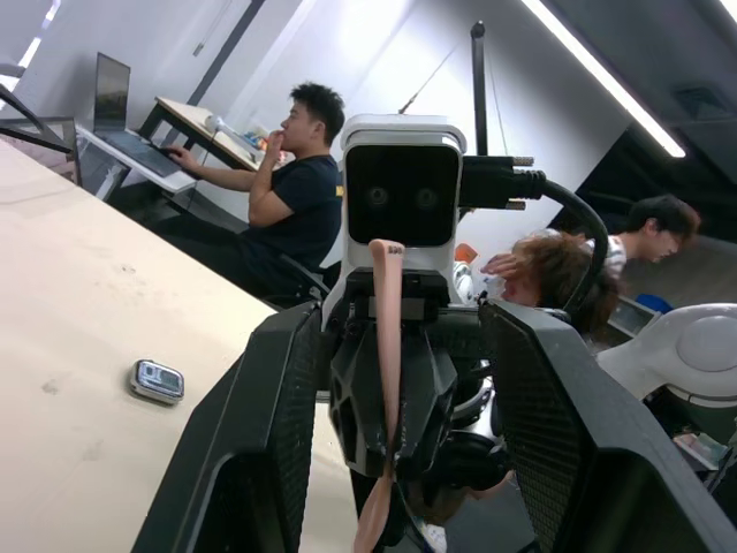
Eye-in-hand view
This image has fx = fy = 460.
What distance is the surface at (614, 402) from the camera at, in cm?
about 6.1 cm
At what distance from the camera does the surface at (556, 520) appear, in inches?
about 2.5 in
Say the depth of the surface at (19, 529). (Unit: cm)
about 20.9 cm
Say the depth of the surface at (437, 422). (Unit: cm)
about 10.0 cm
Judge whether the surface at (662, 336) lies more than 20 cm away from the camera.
yes
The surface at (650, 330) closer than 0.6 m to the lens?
yes
